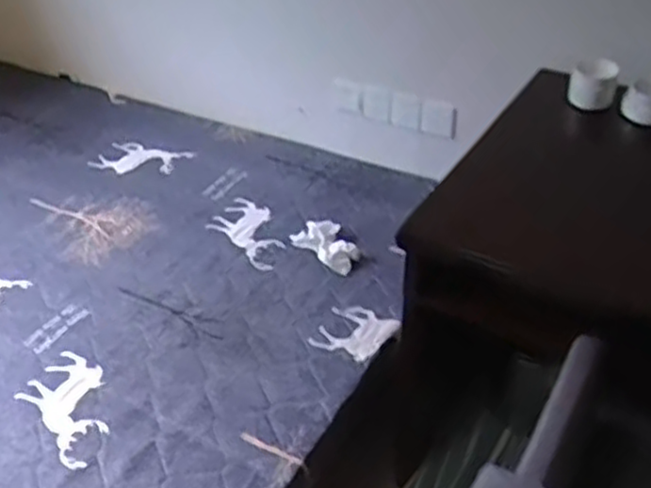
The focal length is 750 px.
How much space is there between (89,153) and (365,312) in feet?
3.557

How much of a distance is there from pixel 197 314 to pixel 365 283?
15.63 inches

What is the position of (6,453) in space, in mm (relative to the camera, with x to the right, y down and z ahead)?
(-599, 393, 1413)

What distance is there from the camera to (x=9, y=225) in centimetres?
200.2

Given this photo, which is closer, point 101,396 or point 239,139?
point 101,396

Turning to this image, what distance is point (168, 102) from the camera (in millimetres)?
2574

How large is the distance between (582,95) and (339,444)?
929mm

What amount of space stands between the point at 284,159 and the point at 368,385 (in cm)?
80.4

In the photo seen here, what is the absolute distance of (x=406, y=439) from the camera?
1.895m

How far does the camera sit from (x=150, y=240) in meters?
1.940

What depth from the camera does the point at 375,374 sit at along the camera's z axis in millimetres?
1694

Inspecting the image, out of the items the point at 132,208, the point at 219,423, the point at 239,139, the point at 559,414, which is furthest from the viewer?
the point at 239,139

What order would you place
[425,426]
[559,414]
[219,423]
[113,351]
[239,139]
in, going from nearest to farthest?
[559,414], [219,423], [113,351], [425,426], [239,139]

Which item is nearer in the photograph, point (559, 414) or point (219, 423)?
point (559, 414)

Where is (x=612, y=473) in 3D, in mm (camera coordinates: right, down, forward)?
(519, 414, 1363)

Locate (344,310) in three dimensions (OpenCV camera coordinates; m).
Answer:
(0.043, 0.151, 1.721)

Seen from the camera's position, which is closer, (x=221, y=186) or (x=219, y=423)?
(x=219, y=423)

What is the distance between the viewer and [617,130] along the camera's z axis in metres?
1.620

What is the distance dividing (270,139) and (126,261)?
0.690 m

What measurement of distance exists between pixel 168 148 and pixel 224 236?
487mm

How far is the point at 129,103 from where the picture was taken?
8.431ft

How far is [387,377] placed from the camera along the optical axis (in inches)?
67.64

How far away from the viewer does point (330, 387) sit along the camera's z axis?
5.025 feet
